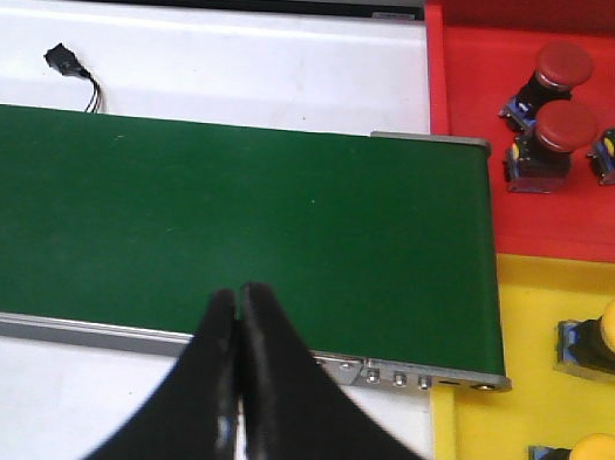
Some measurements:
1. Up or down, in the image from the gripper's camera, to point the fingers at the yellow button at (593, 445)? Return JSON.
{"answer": "down"}
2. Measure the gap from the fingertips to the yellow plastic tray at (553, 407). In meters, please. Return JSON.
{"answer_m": 0.329}
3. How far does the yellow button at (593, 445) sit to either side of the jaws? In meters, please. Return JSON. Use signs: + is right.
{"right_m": 0.175}
